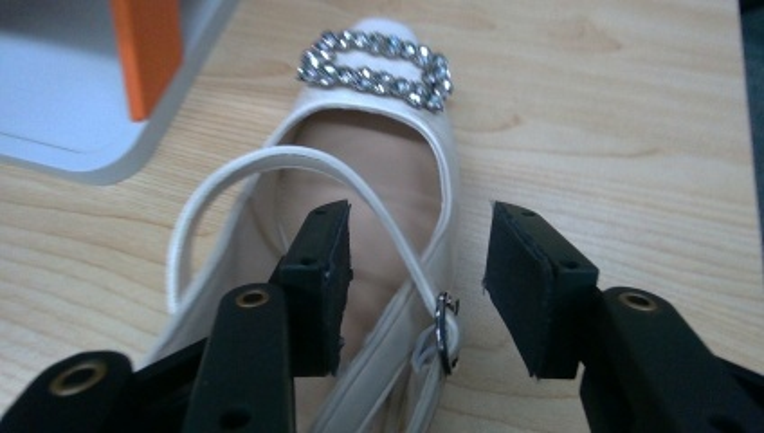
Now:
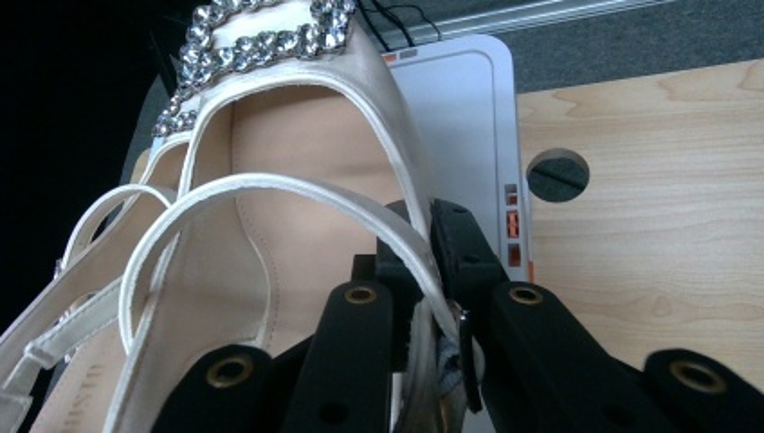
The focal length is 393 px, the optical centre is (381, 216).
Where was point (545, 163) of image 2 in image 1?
out of view
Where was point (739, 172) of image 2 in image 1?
out of view
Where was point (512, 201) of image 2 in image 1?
out of view
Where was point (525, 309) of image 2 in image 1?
on the gripper
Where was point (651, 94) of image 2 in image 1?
out of view
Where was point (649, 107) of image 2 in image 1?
out of view
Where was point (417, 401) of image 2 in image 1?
moved
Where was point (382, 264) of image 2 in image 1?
on the gripper
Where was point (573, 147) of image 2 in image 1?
out of view
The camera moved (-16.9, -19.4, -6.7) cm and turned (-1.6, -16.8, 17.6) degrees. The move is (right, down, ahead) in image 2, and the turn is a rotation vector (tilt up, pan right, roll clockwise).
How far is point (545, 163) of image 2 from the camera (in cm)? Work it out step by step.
In image 1: out of view, so can't triangulate
Depth by eye ~ 34.7 cm
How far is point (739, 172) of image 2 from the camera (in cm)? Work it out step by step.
In image 1: out of view, so can't triangulate
Depth by eye ~ 28.4 cm
